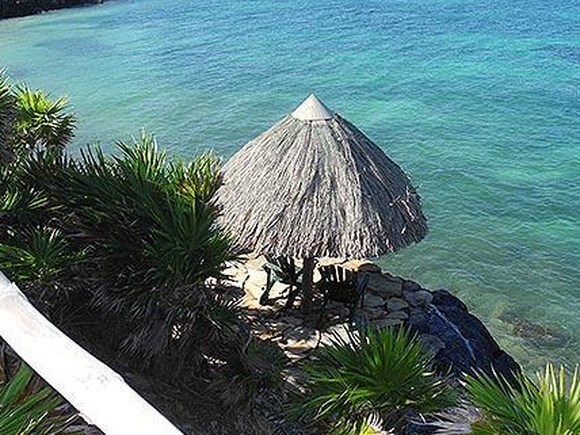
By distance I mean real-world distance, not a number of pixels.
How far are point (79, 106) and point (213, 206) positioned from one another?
15.2 m

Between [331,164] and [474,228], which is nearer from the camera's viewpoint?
[331,164]

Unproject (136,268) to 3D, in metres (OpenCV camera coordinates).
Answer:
(-1.20, 0.40, 5.34)

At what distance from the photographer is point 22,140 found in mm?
7592

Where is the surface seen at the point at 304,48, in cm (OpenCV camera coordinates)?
(65, -781, 3130)

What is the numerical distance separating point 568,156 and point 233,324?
43.5ft

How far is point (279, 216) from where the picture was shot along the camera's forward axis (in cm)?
652

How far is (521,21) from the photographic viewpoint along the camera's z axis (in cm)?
4238

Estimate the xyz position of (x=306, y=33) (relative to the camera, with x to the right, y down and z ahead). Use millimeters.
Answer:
(911, -9934, 36555)

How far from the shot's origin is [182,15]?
43980mm

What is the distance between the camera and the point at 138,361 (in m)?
5.41

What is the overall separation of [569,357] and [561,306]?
4.19ft

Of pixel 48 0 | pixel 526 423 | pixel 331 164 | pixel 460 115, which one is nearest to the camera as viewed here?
pixel 526 423

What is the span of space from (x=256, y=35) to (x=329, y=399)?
106 ft

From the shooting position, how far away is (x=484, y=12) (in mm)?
47239

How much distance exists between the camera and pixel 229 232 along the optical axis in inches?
256

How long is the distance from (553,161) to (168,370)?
42.2 feet

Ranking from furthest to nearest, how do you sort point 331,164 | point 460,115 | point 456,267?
point 460,115 > point 456,267 > point 331,164

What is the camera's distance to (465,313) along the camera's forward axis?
7938 mm

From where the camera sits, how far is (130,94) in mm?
21183

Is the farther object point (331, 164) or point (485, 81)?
point (485, 81)

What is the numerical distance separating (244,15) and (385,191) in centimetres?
4085
